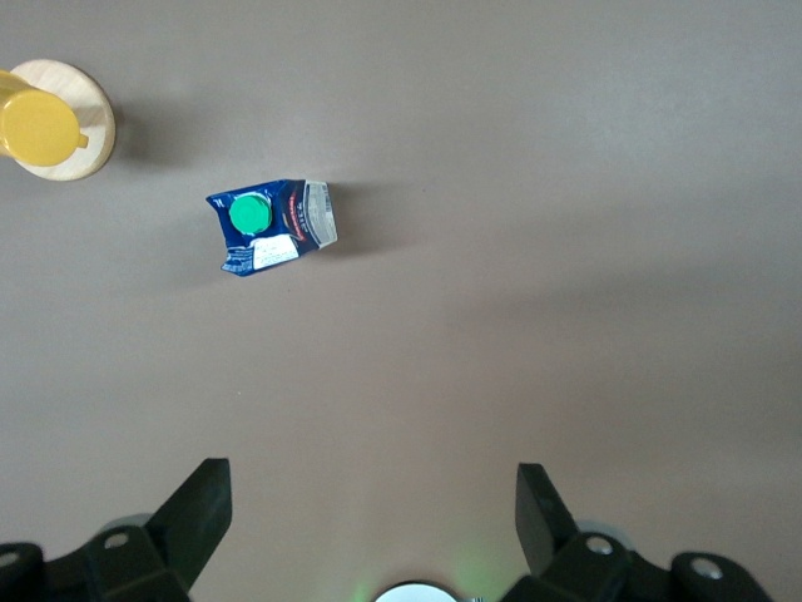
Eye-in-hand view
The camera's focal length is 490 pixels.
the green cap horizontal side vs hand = left
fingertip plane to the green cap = 9 inches
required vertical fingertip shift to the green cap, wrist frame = 5 inches up
